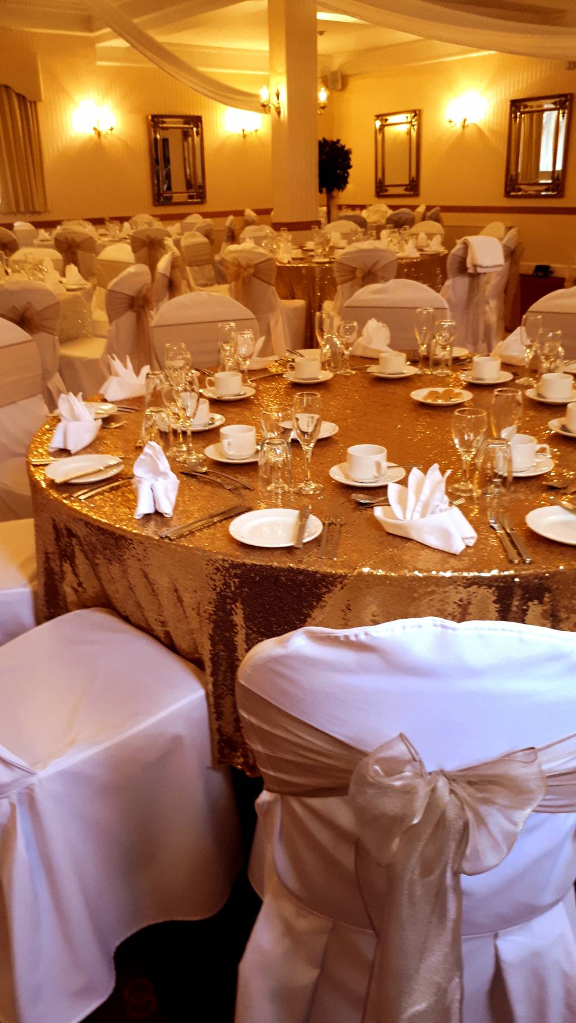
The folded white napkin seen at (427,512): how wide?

19 centimeters

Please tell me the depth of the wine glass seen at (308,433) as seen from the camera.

247 centimeters

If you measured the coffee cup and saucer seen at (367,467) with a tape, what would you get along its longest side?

15 centimeters

